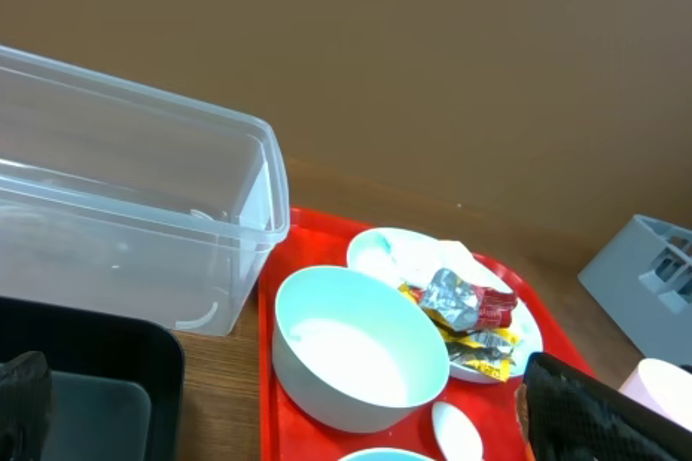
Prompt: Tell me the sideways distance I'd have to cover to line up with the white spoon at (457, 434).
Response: It comes to 4.3 inches to the right.

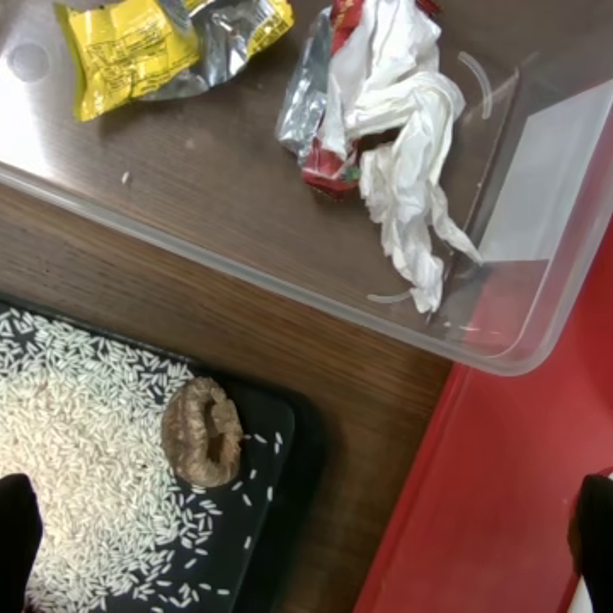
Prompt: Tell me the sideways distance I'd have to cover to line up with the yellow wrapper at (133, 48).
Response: It comes to 3.2 inches to the left.

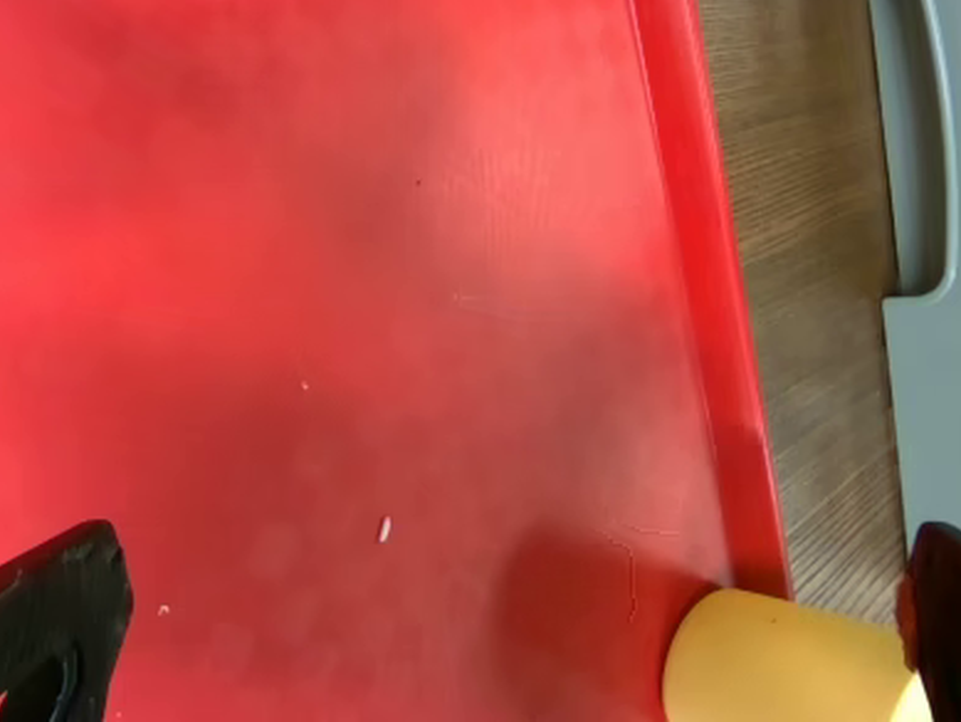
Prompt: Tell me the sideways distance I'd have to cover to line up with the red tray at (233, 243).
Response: It comes to 2.6 inches to the left.

